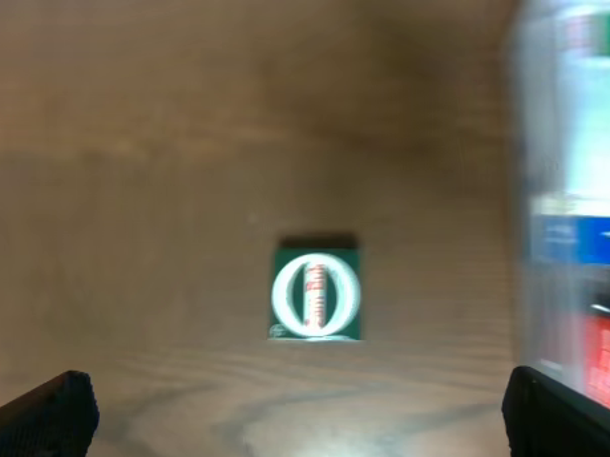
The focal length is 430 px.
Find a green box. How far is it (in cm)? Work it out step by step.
Location: (316, 294)
Edge pixels: (314, 338), (316, 248)
Span in the image = √((316 - 314)² + (338 - 248)²) = 90 px
True span ≈ 6.1 cm
Distance = focal length · true span / span in the image = 430 · 6.1 / 90 = 29.1 cm
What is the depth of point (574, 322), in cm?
26.9
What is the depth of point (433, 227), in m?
0.314
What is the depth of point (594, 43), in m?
0.258
